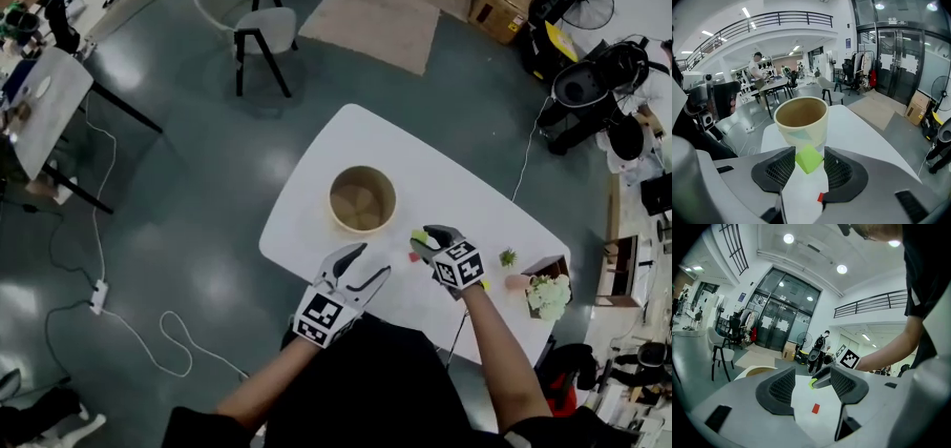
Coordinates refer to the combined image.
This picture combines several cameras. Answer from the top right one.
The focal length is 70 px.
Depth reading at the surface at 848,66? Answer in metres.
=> I'd estimate 1.89 m.
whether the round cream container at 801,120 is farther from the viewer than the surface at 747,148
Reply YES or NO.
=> NO
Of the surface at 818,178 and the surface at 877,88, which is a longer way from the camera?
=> The surface at 877,88, by depth.
